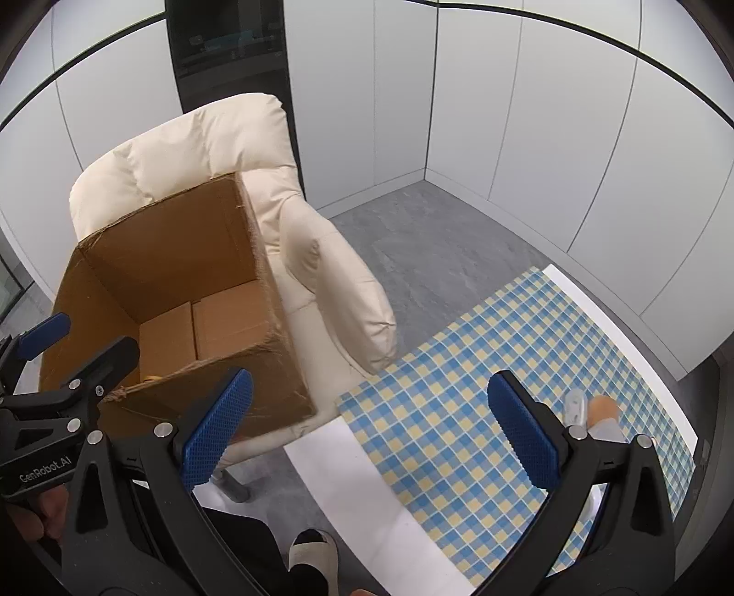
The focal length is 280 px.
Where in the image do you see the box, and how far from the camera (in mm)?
(184, 294), 427 mm

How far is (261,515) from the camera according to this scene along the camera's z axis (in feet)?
1.759

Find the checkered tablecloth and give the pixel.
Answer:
(482, 390)

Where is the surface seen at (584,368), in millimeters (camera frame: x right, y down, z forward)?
(330, 121, 327)

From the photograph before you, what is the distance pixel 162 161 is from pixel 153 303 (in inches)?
11.08

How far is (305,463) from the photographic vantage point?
27.1 centimetres

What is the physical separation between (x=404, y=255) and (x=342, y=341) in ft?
2.599

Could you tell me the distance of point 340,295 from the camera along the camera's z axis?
366 mm

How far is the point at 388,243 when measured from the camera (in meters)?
1.190

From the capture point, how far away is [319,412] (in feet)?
1.192

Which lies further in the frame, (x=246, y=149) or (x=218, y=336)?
(x=246, y=149)

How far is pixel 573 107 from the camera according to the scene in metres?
0.668

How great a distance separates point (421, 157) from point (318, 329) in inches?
51.66

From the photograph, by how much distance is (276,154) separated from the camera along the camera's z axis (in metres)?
0.475

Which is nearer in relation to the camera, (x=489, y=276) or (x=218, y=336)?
(x=218, y=336)

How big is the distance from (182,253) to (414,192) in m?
1.294

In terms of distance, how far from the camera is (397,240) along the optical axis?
119.8 cm

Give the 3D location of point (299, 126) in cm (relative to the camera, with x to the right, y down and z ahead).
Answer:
(-25.3, -60.5, 90.1)

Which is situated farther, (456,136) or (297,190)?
(456,136)
